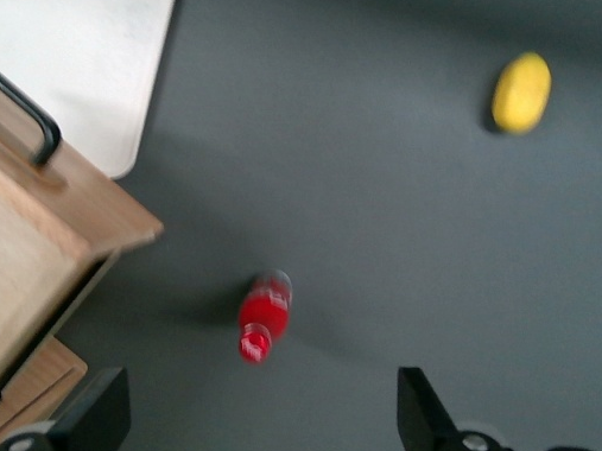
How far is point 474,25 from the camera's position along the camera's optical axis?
1.839 ft

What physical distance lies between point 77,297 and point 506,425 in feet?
1.89

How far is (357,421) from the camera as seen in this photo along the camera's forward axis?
0.63 meters

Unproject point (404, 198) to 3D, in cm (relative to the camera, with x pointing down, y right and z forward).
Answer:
(-3.4, 13.2, 59.0)

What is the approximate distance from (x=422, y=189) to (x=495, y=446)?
0.51 m

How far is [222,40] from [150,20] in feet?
0.31

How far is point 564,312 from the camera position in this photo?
24.01 inches

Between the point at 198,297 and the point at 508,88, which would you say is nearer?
the point at 508,88

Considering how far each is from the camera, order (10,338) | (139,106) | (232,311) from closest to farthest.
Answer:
(10,338) → (139,106) → (232,311)

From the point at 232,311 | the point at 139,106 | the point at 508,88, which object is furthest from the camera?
the point at 232,311

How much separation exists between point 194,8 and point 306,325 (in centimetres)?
43.0

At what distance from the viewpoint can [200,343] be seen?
0.62 m

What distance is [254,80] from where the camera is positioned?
56.9cm

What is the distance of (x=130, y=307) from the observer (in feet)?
2.00

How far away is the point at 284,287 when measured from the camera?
573 mm

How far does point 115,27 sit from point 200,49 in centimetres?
10.9

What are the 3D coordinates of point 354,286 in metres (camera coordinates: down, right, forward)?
(0.080, 0.070, 0.605)

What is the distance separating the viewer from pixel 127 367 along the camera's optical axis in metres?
0.62

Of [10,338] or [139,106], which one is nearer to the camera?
[10,338]

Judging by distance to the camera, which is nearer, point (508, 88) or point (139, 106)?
point (508, 88)

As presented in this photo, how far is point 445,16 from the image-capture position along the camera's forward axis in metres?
0.56

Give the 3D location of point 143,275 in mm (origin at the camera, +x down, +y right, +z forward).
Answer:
(67, -211, 604)

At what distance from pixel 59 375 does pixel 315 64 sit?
0.51 metres
